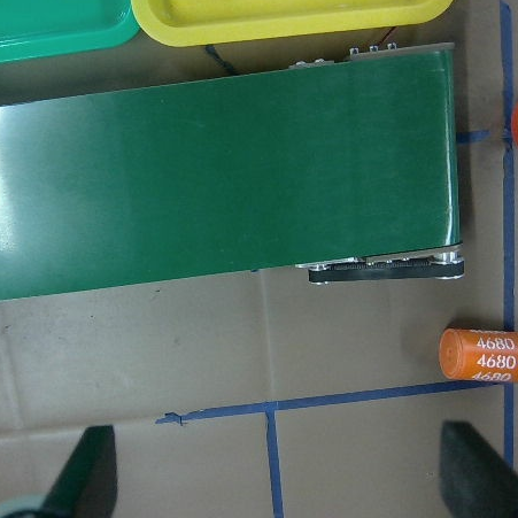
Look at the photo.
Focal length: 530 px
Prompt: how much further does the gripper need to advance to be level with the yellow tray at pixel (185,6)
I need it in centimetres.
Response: 31.2 centimetres along the approach axis.

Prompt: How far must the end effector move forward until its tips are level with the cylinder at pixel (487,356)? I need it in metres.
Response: Looks like 0.314 metres.

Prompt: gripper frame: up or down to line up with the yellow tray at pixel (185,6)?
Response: Move the gripper up.

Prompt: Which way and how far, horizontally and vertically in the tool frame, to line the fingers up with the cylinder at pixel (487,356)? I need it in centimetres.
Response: You'd move 21.5 centimetres right and 7.5 centimetres down.

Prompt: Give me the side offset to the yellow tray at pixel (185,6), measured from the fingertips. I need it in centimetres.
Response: My estimate is 5.6 centimetres left.

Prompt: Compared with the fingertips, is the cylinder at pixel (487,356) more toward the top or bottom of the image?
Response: The cylinder at pixel (487,356) is nearer the top of the image than the fingertips.

